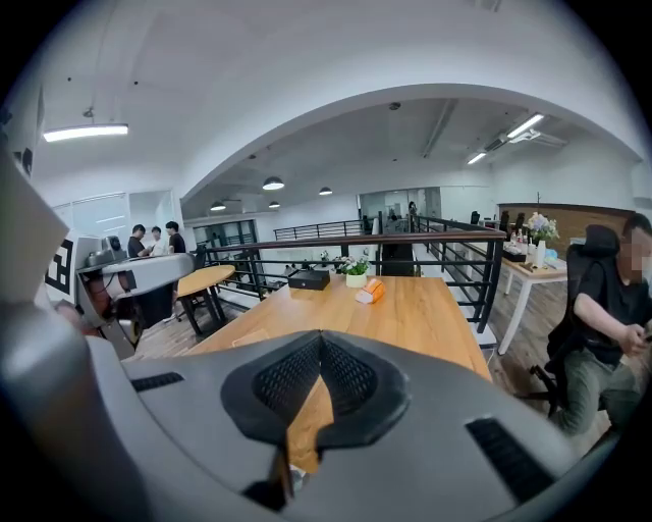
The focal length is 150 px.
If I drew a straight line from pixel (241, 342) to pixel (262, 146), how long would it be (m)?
1.988 m

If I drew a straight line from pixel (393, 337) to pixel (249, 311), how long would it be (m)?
0.705 m

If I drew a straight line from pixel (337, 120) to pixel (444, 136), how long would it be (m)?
3.328 m

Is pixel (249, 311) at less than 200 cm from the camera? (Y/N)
Y

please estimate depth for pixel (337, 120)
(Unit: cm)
298.7 cm

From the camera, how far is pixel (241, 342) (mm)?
444 mm

